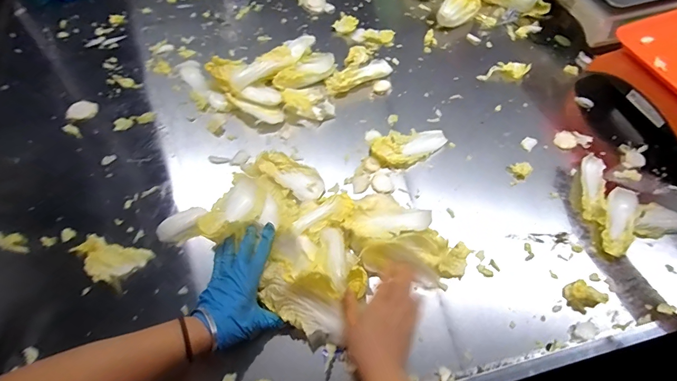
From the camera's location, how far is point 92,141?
2.118ft

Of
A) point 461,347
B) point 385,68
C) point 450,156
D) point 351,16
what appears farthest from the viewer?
point 351,16

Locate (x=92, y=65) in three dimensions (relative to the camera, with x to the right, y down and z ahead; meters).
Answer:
(-0.516, -0.261, 0.748)

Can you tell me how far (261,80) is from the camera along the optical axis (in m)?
0.687

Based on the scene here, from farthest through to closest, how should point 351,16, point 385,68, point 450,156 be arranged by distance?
point 351,16, point 385,68, point 450,156

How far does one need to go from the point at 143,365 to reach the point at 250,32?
0.676 m

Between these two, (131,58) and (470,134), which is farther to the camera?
(131,58)

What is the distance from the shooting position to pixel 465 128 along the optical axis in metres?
0.653

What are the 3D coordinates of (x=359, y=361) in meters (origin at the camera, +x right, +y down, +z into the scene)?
(0.025, 0.202, 0.422)

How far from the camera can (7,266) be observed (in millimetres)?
540

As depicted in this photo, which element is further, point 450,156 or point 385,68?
point 385,68

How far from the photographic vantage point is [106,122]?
26.34 inches

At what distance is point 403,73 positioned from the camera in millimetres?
723

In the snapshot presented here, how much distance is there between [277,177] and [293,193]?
39 millimetres

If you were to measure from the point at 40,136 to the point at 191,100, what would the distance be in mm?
274

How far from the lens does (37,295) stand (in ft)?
1.677

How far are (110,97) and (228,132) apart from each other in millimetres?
259

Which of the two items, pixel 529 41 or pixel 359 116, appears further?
pixel 529 41

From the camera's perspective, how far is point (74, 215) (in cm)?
56.9

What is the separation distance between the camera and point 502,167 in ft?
2.020

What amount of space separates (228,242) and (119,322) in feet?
0.581

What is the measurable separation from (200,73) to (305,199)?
0.369 m

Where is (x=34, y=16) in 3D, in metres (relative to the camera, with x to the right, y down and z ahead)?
(-0.732, -0.420, 0.860)
